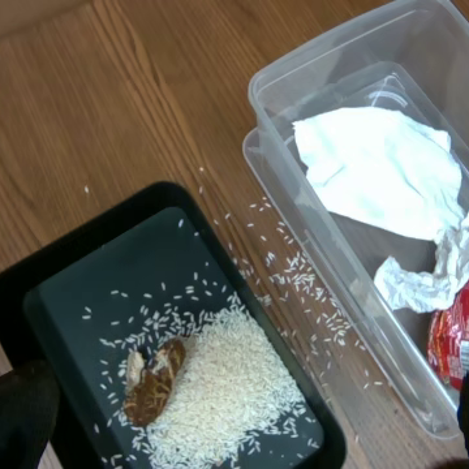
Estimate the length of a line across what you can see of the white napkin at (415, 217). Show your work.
Actual size ≈ 19.4 cm
Edge pixels: (347, 108), (460, 288)
Size in pixels = √((460 − 347)² + (288 − 108)²) = 213 px
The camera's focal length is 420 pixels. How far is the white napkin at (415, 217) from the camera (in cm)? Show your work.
Depth = focal length × actual size / size in pixels = 420 × 19.4 / 213 = 38.3 cm
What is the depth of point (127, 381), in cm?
35.3
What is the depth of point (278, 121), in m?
0.412
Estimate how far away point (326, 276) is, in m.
0.386
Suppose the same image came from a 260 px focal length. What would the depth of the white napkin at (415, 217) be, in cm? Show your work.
Depth = focal length × actual size / size in pixels = 260 × 19.4 / 213 = 23.7 cm
